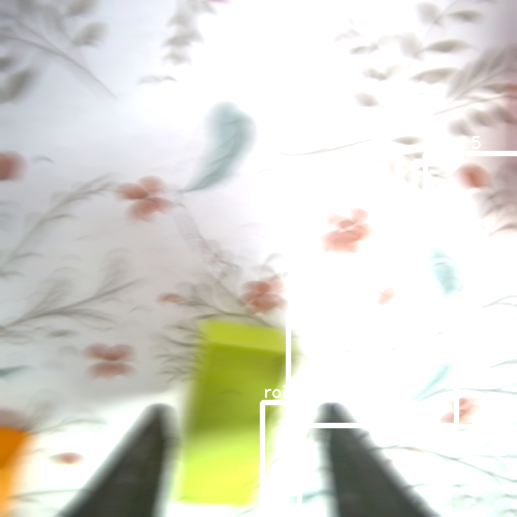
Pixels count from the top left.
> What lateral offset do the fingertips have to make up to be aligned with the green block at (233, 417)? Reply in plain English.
4 mm left.
